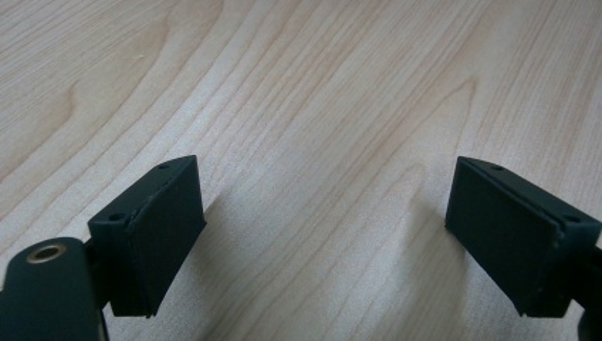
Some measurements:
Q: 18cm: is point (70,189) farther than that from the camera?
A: no
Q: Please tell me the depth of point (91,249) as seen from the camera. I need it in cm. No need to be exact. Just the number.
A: 6
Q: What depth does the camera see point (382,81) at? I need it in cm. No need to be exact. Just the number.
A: 13
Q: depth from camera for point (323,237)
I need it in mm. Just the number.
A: 100
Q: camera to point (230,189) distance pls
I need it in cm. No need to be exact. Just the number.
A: 11
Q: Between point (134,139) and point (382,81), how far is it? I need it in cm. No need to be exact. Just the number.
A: 10
